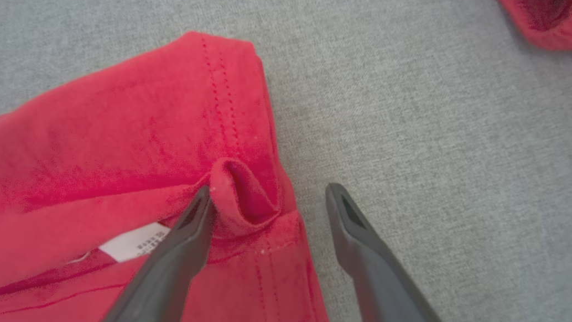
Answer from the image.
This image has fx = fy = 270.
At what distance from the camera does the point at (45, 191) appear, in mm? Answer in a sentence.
The distance from the camera to the point at (45, 191) is 109 mm.
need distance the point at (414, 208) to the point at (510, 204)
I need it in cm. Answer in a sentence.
Taking depth into account, the point at (414, 208) and the point at (510, 204) are 3.9 cm apart.
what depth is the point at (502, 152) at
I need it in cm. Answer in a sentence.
Along the camera's viewing axis, the point at (502, 152) is 11.3 cm out.
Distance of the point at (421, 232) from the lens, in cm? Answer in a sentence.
Measured from the camera, the point at (421, 232) is 10.5 cm away.
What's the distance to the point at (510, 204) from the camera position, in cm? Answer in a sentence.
The point at (510, 204) sits 10.7 cm from the camera.
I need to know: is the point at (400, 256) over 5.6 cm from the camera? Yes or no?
Yes
